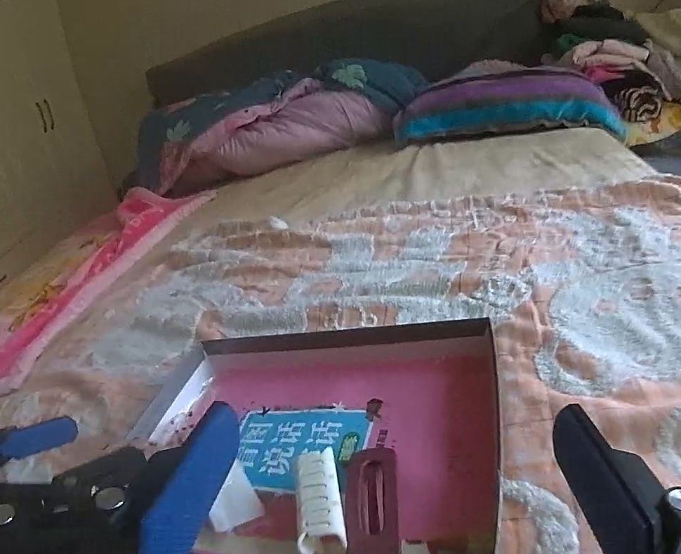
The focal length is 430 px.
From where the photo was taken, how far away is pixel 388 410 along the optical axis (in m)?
0.334

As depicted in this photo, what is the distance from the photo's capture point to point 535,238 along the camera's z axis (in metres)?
0.522

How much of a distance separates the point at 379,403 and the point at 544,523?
0.170 meters

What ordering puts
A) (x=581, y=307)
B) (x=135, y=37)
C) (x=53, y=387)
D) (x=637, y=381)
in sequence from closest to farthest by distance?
(x=637, y=381), (x=581, y=307), (x=53, y=387), (x=135, y=37)

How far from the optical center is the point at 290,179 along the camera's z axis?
1.184 metres

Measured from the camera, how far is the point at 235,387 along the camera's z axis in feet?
1.362

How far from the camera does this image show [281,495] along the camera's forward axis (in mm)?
285

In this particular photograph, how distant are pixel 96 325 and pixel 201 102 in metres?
1.018

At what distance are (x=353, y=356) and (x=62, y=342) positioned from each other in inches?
22.87

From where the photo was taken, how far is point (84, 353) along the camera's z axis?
0.581 metres

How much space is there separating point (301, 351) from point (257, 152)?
1041 millimetres

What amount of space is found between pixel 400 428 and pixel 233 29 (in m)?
2.409

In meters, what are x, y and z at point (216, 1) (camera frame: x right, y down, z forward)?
(-0.751, -1.551, 2.014)

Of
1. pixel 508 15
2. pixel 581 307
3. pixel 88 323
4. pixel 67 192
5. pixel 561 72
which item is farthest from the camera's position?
pixel 67 192

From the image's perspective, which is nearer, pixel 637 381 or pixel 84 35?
pixel 637 381

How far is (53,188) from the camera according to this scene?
2.282m

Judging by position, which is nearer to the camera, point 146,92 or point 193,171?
point 193,171

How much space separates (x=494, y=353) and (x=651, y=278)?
0.231 metres

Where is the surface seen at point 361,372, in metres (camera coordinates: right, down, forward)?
(0.019, 0.086, 0.383)

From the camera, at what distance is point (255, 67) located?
78.32 inches

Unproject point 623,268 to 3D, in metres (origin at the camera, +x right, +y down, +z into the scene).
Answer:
(0.313, -0.012, 0.406)

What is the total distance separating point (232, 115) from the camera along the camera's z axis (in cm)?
128.2

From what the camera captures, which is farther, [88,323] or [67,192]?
[67,192]
